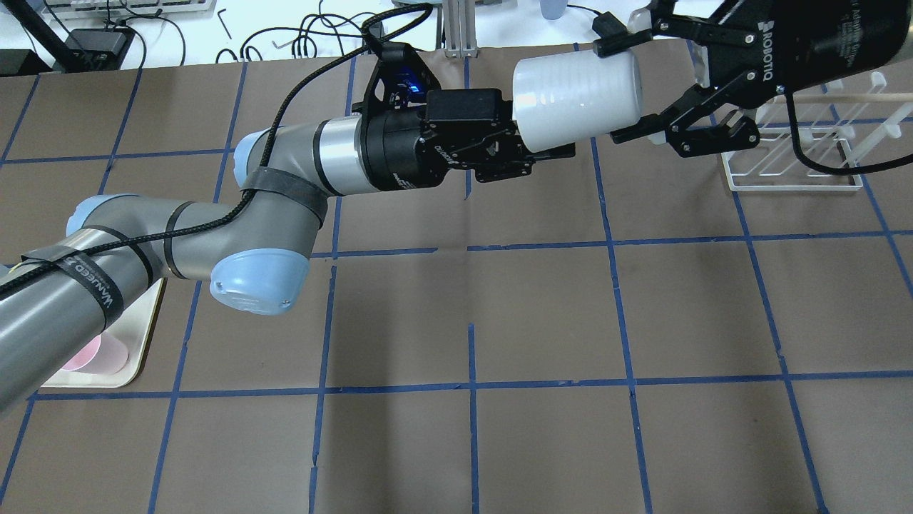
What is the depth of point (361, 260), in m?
0.89
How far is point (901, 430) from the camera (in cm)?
72.6
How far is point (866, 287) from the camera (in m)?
0.82
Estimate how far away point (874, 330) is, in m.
0.79
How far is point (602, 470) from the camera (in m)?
0.72
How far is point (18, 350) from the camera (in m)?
0.34
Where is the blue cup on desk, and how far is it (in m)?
(552, 10), 1.190 m
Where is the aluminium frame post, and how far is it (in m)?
(460, 19), 0.979 m
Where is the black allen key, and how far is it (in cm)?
(219, 13), 129.0 cm
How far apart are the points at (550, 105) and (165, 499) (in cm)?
78.8
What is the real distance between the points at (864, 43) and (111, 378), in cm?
102.3
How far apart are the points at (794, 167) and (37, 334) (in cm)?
108.6
